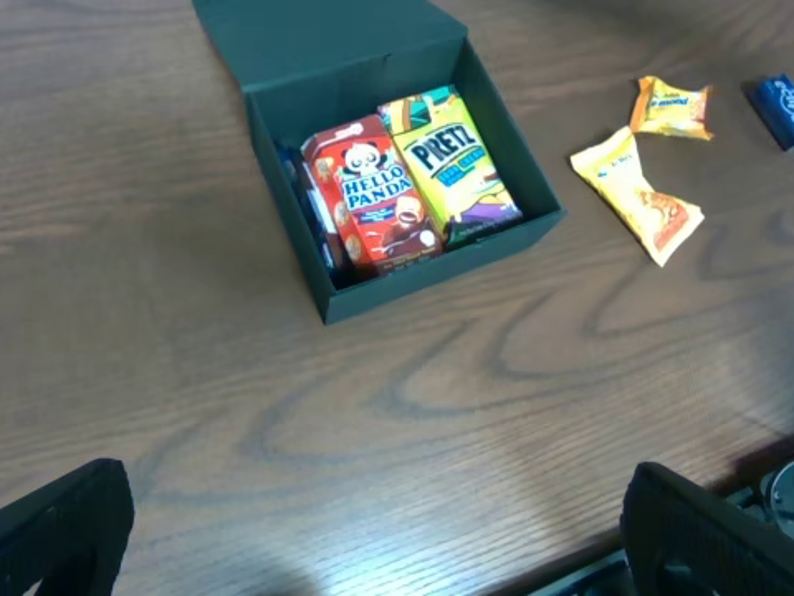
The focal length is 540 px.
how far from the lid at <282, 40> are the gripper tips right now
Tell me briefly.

From the fingertips, the distance to the lid at <282, 40> comes to 44.3 centimeters.

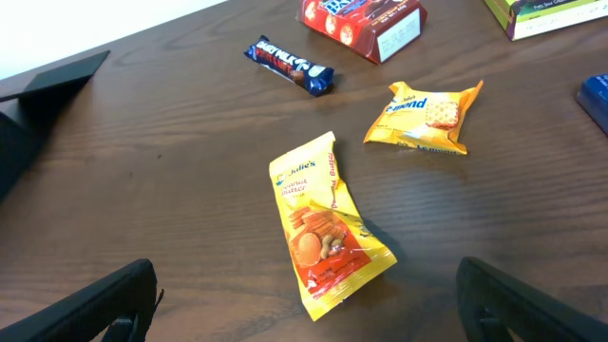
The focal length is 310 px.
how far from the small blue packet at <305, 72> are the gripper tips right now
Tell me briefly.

From the fingertips, the distance to the small blue packet at <305, 72> comes to 25.6 centimeters.

